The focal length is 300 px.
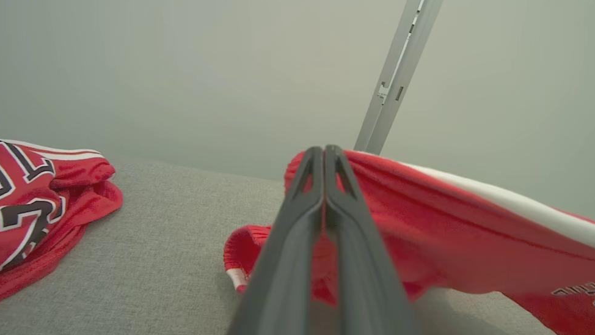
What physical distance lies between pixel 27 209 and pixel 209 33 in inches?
18.56

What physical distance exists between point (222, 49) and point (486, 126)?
2.193 feet

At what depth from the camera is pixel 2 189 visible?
0.752 feet

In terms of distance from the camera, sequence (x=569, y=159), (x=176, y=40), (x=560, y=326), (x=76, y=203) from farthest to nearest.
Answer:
(x=569, y=159)
(x=176, y=40)
(x=76, y=203)
(x=560, y=326)

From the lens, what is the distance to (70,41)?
57.2 centimetres

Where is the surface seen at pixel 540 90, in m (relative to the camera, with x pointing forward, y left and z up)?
(0.693, -0.608, 0.189)

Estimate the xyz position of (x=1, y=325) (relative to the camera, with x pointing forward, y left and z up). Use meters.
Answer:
(0.203, 0.197, -0.106)

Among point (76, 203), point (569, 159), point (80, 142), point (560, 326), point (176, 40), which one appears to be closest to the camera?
point (560, 326)

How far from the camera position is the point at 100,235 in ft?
0.93

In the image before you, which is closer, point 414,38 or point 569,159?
point 414,38

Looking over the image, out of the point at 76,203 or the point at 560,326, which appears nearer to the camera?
the point at 560,326

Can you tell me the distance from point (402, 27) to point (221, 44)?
38.7 cm

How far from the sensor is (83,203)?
0.28 m

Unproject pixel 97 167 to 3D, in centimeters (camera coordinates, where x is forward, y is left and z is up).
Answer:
(30.0, 19.7, 0.0)

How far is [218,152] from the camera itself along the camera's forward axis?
2.349ft

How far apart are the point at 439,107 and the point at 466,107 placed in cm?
6.9

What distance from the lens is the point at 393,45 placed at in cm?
63.1

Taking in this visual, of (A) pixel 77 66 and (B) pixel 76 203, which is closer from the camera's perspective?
(B) pixel 76 203

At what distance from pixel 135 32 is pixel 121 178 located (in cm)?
36.4

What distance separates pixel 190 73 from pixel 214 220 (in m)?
0.41

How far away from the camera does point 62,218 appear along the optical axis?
0.26 m

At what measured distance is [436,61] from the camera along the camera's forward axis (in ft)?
2.14

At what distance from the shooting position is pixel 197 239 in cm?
30.6
